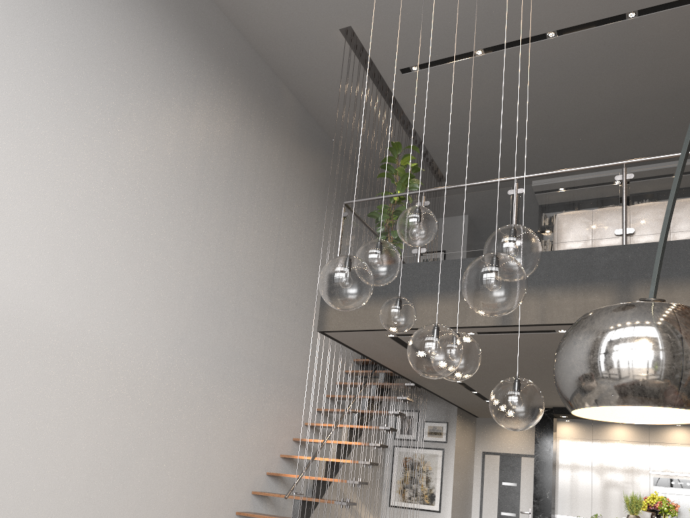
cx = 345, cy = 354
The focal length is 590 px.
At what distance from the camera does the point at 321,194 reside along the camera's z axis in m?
7.99

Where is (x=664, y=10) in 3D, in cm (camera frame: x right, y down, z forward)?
(304, -327, 560)

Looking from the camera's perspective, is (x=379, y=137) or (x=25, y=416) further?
(x=379, y=137)

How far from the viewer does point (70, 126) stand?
452 centimetres

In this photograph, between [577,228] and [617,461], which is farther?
[617,461]

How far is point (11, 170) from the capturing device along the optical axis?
13.4 ft

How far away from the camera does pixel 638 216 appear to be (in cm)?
451

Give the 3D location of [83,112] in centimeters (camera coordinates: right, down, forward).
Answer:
(-205, -190, 463)

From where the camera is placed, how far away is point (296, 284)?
24.3ft

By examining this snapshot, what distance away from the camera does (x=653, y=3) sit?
5528mm

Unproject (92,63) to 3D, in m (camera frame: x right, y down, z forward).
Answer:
(-2.01, -2.33, 4.71)

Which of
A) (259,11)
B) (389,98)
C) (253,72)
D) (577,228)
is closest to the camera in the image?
(577,228)

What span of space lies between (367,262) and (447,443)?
23.4 feet

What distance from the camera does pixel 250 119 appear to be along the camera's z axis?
6.57 metres

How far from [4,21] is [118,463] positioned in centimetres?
333

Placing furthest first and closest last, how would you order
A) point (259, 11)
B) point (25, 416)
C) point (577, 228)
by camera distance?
1. point (259, 11)
2. point (577, 228)
3. point (25, 416)

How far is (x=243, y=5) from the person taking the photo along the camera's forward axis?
6036 millimetres

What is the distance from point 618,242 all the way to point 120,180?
406cm

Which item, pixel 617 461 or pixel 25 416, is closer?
pixel 25 416

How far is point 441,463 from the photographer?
936cm

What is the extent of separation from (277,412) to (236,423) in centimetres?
79

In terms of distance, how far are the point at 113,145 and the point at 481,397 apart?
18.6ft

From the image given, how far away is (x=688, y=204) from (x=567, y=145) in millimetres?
3901
